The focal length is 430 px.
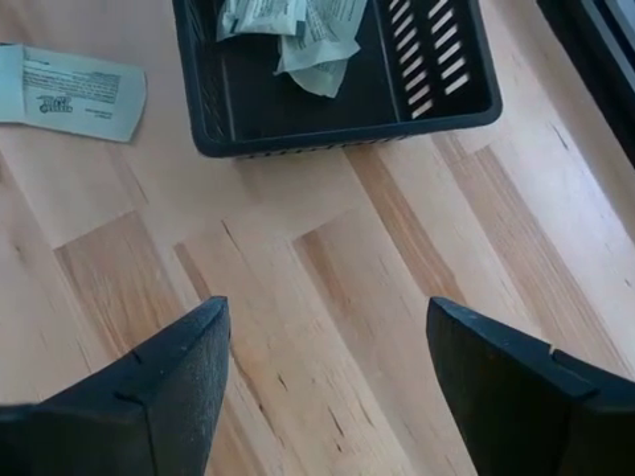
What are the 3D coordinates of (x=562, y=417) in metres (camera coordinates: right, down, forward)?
(0.035, 0.026, 0.063)

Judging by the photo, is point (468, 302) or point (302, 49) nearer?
point (302, 49)

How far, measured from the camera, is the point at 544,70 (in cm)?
23.5

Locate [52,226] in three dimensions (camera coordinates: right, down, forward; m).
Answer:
(-0.112, -0.005, 0.174)

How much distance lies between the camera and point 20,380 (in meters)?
0.164

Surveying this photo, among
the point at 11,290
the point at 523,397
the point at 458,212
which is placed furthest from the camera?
the point at 458,212

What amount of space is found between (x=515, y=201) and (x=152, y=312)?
0.181 meters

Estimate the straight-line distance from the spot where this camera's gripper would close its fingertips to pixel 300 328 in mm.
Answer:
85

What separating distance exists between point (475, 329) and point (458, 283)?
12.7cm

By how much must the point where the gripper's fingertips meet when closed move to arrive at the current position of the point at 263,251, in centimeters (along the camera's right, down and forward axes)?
(-2.9, -1.2, 8.2)

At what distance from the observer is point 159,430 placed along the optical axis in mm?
63

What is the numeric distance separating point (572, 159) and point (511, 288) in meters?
0.079

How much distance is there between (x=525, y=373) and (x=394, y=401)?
135mm

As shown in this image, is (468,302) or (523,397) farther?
(468,302)

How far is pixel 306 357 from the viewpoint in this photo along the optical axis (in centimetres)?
18.9

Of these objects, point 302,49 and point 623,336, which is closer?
point 302,49

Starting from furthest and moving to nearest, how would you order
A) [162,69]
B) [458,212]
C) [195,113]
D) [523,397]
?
[458,212]
[162,69]
[195,113]
[523,397]

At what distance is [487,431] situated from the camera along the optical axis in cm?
8.2

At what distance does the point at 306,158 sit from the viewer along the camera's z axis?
0.201 m

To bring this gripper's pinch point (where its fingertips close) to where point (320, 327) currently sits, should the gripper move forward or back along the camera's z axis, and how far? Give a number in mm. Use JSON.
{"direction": "forward", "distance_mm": 83}

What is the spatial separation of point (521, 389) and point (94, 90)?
0.195 meters

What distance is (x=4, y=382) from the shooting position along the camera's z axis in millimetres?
163

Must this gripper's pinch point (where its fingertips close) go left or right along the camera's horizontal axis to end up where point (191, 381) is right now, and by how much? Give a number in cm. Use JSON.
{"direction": "left", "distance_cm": 2.7}

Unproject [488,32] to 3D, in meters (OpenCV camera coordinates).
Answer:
(0.090, -0.109, 0.231)

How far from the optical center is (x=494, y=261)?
0.214 meters

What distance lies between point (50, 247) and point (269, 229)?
0.092m

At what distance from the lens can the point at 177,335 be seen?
0.268 feet
